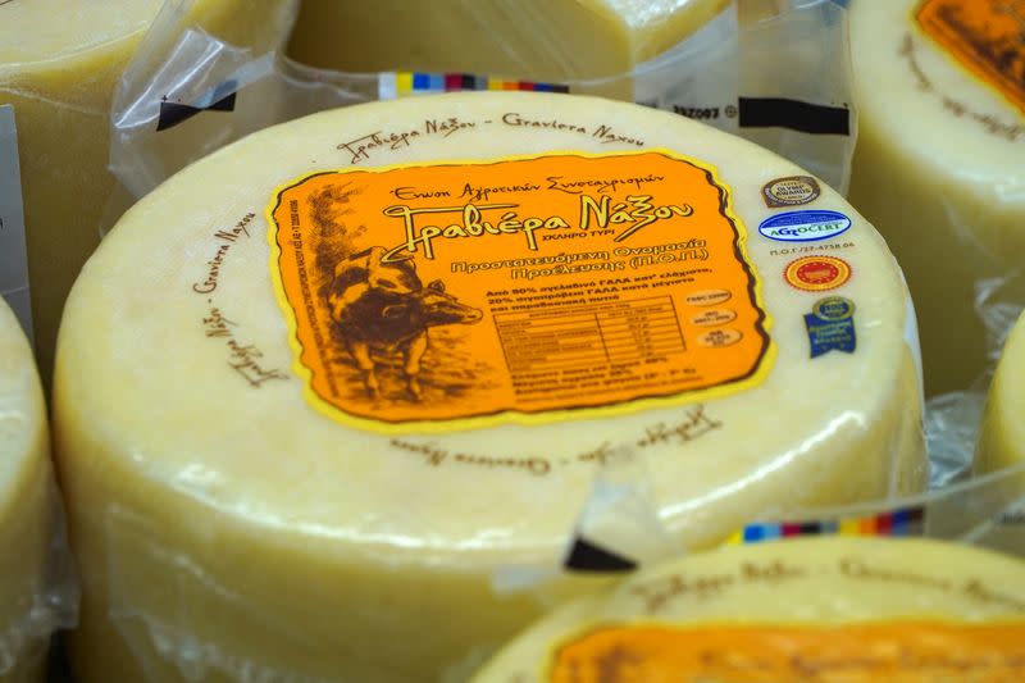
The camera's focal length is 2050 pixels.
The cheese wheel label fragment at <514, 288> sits 27 inches from the camera.
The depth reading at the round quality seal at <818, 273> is 27 inches.
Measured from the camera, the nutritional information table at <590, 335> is 26 inches away.
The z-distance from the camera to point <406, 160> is 29 inches.
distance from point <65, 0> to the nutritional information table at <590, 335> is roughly 10 inches
